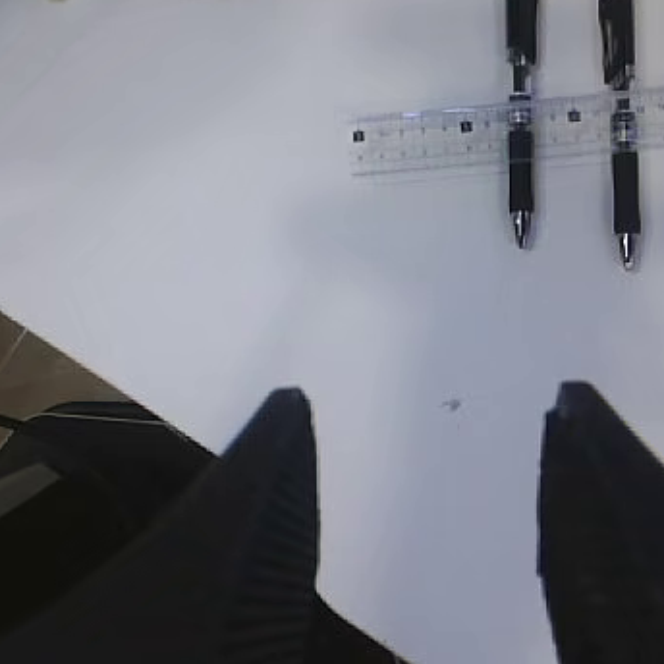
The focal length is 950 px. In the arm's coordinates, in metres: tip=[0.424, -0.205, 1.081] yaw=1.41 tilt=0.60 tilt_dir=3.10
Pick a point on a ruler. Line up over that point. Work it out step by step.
Ruler: at (462, 136)
Where the gripper would land: (467, 388)
Offset right in the picture ~ 0.000 m
Offset up in the picture ~ 0.115 m
Picture right, in the arm's axes = (cos(yaw), sin(yaw)) = (cos(1.41), sin(1.41)) = (0.160, 0.987)
Picture up, in the arm's axes = (-sin(yaw), cos(yaw)) = (-0.987, 0.160)
Move = offset right * picture right + offset up * picture up = 0.000 * (0.160, 0.987) + 0.115 * (-0.987, 0.160) = (-0.114, 0.018) m
New position = tip + move = (0.424, -0.205) + (-0.114, 0.018) = (0.310, -0.187) m
Distance to move = sqrt((-0.114)**2 + 0.018**2) = 0.115 m
Lined up already (within 0.02 m)? 0.115 >= 0.02, so no
